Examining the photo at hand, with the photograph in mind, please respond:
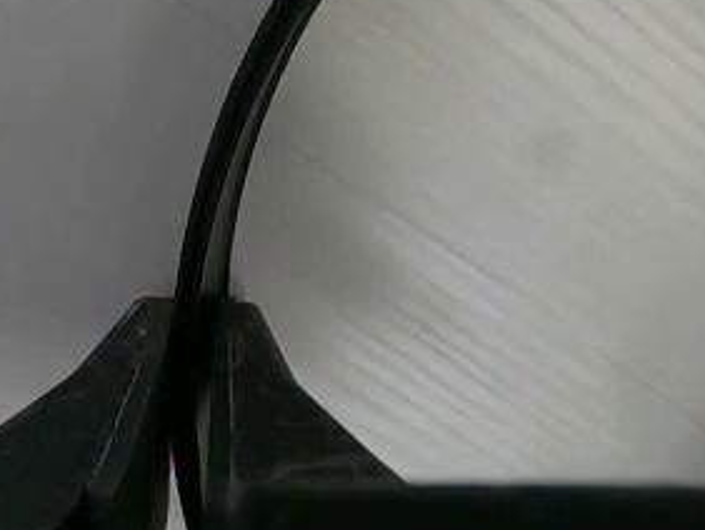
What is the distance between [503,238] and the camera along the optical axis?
6.06 inches

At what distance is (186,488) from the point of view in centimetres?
13.4

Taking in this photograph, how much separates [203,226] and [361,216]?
0.025 metres

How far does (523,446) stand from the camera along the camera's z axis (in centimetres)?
17.0

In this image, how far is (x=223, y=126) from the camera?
134 millimetres

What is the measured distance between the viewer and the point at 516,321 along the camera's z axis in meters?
0.160

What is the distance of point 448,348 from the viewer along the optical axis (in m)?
0.161

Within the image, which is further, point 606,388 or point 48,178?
point 606,388

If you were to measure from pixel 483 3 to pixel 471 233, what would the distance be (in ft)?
0.114

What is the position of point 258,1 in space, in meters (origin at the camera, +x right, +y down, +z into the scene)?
(-0.013, -0.037, 0.134)

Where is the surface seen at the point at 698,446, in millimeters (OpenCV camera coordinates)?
(57, 30, 173)

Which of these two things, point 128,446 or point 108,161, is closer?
point 128,446

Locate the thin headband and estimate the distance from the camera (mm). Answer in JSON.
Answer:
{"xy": [276, 28], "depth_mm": 130}

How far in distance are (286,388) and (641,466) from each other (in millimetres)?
90

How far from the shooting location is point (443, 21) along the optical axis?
0.139 metres

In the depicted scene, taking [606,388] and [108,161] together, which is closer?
[108,161]

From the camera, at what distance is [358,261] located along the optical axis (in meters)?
0.153
